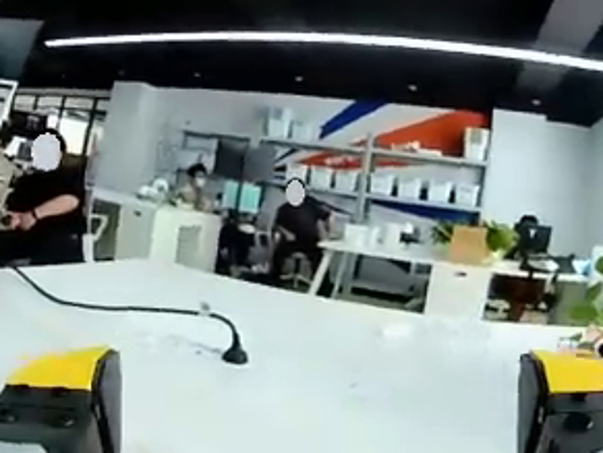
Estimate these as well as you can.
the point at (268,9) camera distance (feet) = 13
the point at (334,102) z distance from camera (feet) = 18
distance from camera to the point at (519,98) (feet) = 16
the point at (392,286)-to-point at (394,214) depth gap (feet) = 2
